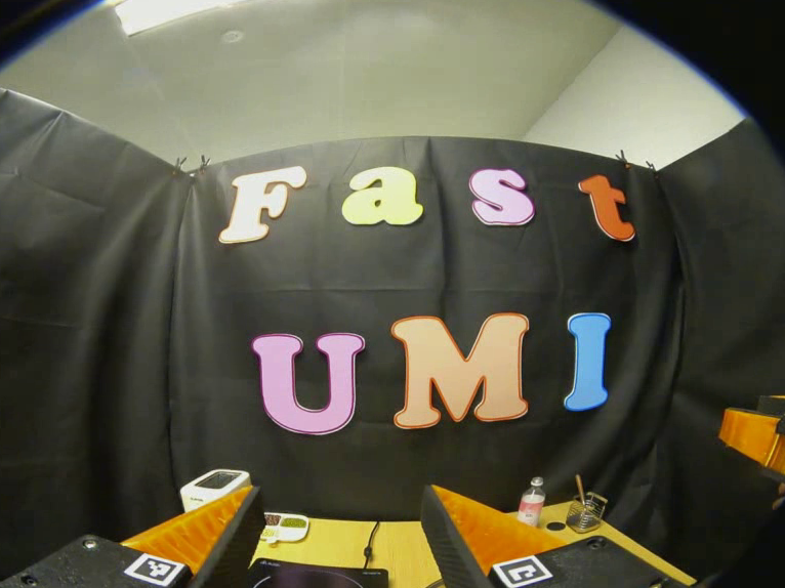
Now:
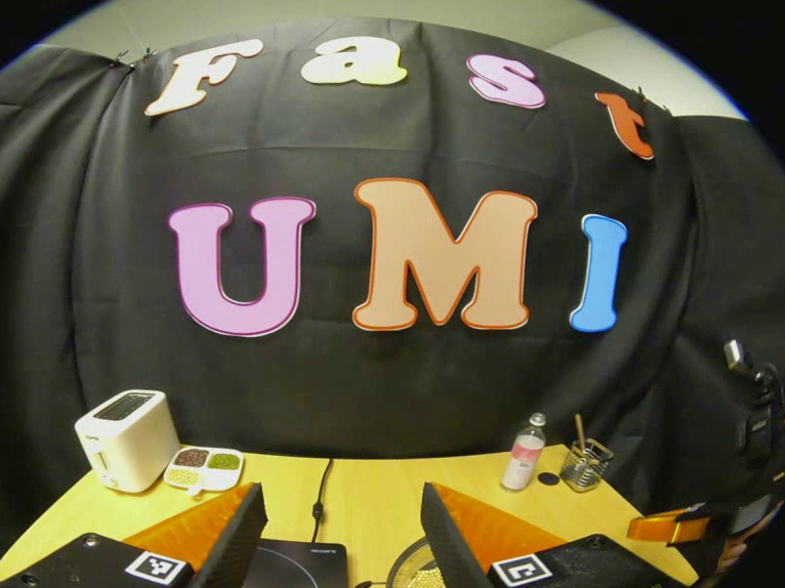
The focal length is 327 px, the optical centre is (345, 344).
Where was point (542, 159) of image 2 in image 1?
[532, 275]
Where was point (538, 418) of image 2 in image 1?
[537, 480]
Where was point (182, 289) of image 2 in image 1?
[265, 398]
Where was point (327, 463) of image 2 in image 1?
[375, 524]
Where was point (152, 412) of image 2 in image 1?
[239, 486]
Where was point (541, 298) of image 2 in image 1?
[540, 388]
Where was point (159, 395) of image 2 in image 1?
[244, 474]
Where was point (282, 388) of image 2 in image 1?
[342, 470]
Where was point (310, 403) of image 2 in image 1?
[363, 481]
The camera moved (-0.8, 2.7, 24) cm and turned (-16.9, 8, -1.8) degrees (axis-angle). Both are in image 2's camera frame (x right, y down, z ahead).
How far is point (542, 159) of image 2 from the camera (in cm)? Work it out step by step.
Same point in image 1: (532, 275)
Lens distortion: too large to triangulate
Estimated depth ~ 49.6 cm
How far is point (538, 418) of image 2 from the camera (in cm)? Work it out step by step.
Same point in image 1: (537, 480)
Lens distortion: too large to triangulate
Estimated depth ~ 52.1 cm
